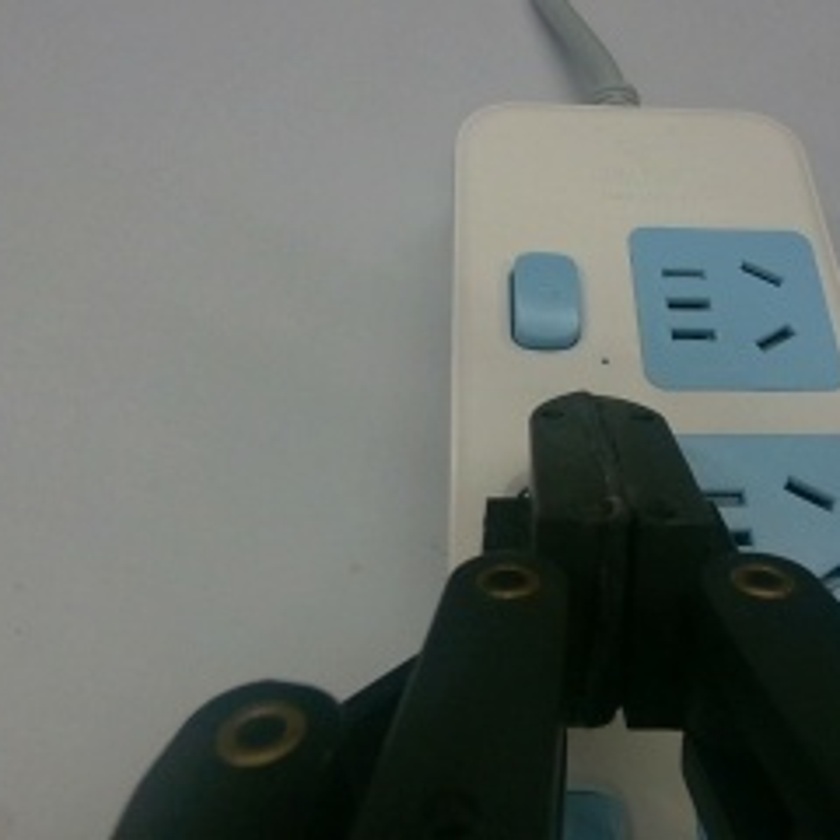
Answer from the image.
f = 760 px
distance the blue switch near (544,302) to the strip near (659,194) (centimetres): 4
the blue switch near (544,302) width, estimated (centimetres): 1
